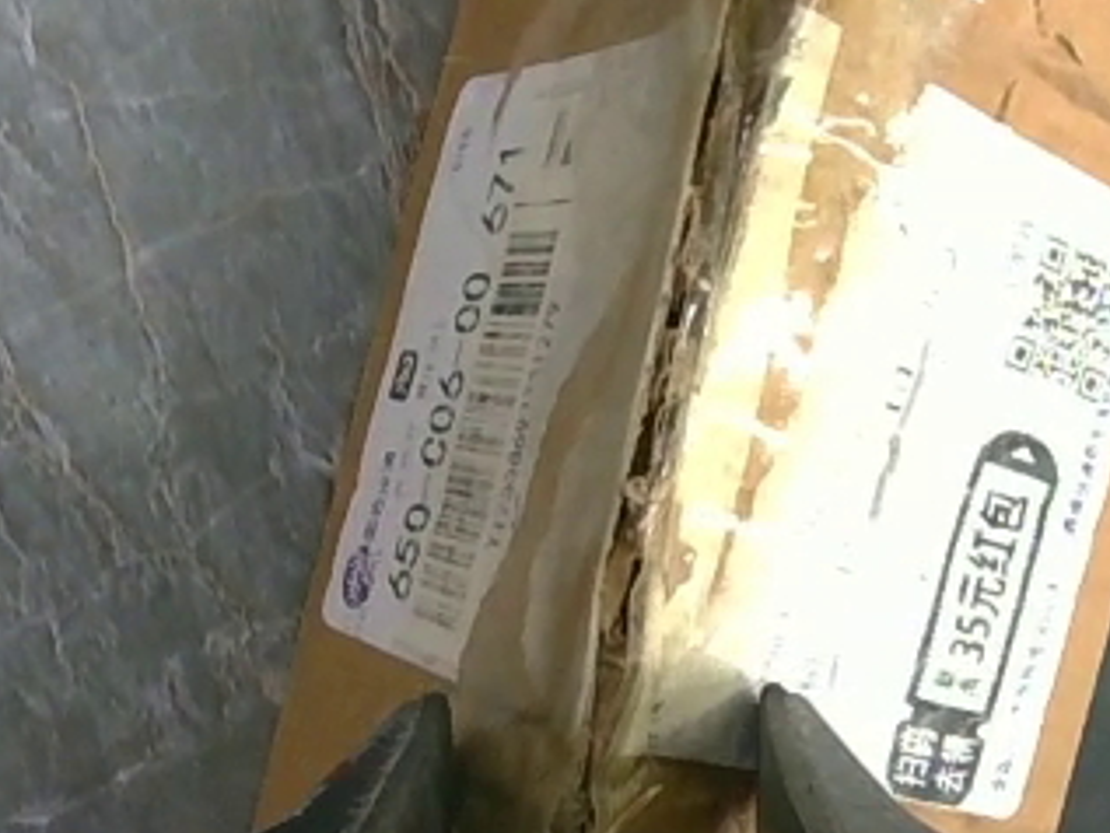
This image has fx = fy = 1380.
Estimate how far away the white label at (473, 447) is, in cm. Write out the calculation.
True span ≈ 6.9 cm
Opposite edges: (414, 663), (580, 59)
Span in the image = √((580 - 414)² + (663 - 59)²) = 626 px
Depth = focal length × true span / span in the image = 1380 × 6.9 / 626 = 15.2 cm
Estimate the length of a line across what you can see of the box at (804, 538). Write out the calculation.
True span ≈ 9.7 cm
Opposite edges: (356, 424), (1109, 617)
Span in the image = √((1109 - 356)² + (617 - 424)²) = 777 px
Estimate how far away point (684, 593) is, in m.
0.133
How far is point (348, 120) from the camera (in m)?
0.182
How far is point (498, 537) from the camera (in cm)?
14.7
